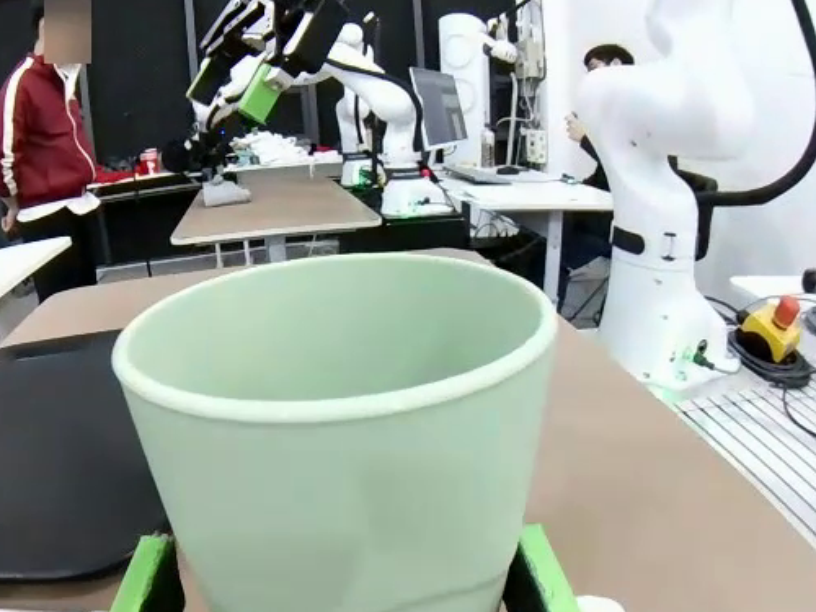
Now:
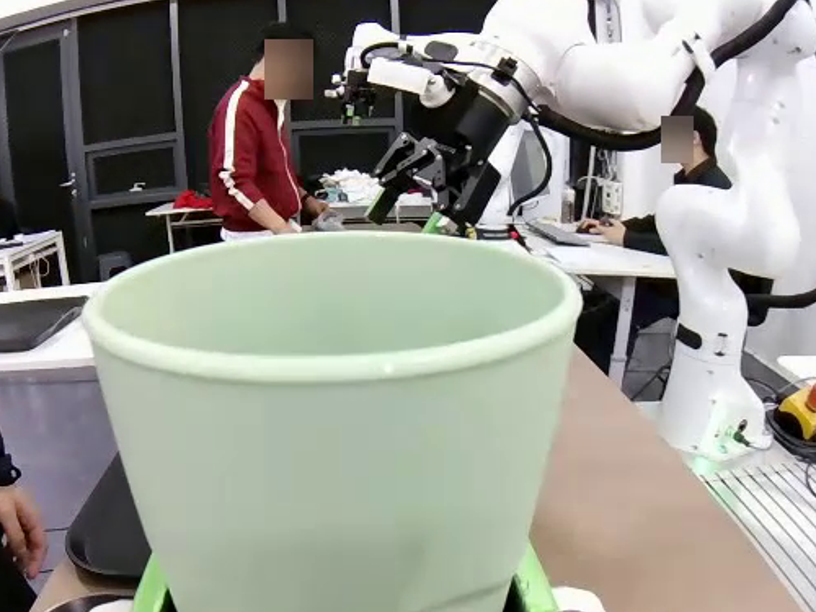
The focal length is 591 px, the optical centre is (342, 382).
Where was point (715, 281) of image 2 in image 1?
[654, 173]
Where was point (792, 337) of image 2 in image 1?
[733, 274]
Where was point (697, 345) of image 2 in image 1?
[639, 249]
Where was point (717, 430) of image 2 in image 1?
[672, 352]
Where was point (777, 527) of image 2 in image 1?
[760, 465]
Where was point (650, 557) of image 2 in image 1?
[605, 515]
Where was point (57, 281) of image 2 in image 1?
out of view
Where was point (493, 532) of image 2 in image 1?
on the gripper
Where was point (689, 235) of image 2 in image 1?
[618, 120]
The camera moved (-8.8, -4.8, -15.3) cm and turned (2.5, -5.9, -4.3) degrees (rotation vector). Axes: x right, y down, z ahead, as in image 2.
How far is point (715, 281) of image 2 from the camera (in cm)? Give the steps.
In image 1: (654, 173)
Lens distortion: too large to triangulate
Depth by eye ≈ 72.9 cm
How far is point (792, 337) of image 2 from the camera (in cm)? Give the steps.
In image 1: (733, 274)
Lens distortion: too large to triangulate
Depth by eye ≈ 264.4 cm
